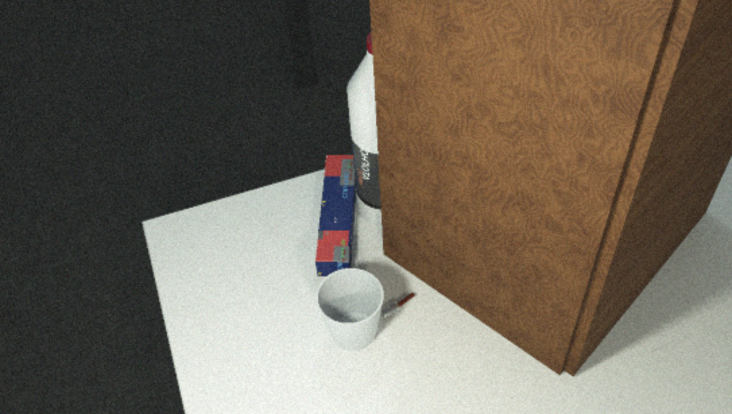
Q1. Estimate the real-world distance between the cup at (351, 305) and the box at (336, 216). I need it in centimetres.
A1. Roughly 14.6 centimeters.

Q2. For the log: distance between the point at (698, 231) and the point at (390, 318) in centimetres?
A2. Roughly 47.4 centimeters.

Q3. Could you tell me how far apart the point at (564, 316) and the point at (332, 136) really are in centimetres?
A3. Roughly 161.0 centimeters.

